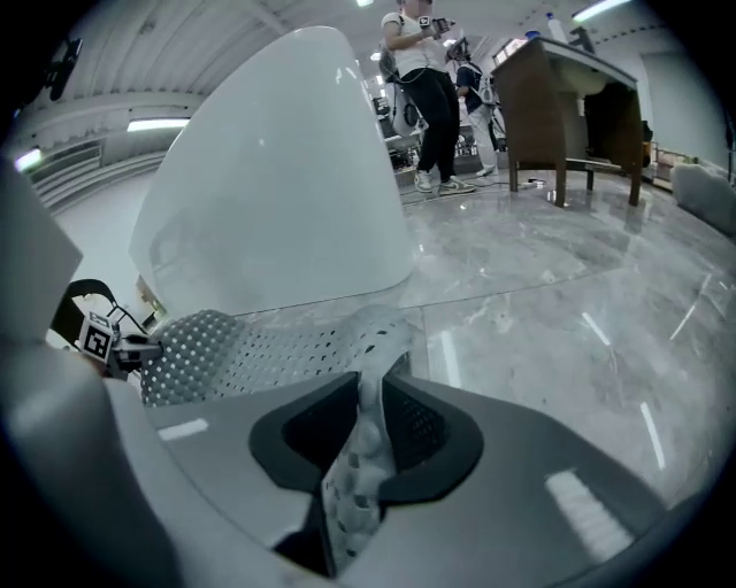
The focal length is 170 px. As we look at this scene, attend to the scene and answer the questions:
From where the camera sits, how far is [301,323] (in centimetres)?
40.3

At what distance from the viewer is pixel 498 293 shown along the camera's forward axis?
28.7 centimetres

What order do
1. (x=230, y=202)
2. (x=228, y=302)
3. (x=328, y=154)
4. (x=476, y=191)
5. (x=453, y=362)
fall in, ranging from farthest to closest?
1. (x=476, y=191)
2. (x=228, y=302)
3. (x=230, y=202)
4. (x=328, y=154)
5. (x=453, y=362)

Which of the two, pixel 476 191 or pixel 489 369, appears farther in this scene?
pixel 476 191

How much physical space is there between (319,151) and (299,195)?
95 mm

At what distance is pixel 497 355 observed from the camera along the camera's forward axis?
0.202 m

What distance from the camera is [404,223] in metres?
0.386

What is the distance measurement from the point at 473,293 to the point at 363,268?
0.768 feet

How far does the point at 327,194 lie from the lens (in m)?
0.307

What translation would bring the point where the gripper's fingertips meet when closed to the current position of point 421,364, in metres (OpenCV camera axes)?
(0.078, 0.057, 0.126)

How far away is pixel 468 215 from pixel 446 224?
0.440 feet

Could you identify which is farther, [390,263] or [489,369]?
[390,263]

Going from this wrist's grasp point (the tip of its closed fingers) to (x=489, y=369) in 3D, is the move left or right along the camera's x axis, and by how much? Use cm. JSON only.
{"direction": "right", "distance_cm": 16.2}

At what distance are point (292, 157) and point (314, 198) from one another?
90mm

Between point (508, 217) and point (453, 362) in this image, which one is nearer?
point (453, 362)

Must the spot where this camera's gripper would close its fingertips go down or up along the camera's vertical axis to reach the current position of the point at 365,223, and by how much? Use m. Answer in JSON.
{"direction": "up", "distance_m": 0.181}

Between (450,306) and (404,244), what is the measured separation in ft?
0.573

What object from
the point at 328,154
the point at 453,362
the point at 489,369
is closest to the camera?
the point at 489,369

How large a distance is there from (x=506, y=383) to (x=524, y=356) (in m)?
0.049

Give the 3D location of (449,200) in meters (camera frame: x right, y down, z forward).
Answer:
(0.485, -0.553, 0.979)

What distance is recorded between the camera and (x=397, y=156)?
2663 mm

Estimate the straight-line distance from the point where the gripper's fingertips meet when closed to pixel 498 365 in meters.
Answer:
0.201

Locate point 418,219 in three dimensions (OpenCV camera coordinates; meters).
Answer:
(0.222, -0.329, 0.795)

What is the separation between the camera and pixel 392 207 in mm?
343

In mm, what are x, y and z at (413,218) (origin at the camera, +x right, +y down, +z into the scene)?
(208, -348, 830)

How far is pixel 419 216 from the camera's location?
32.90 inches

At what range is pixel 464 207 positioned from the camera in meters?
0.780
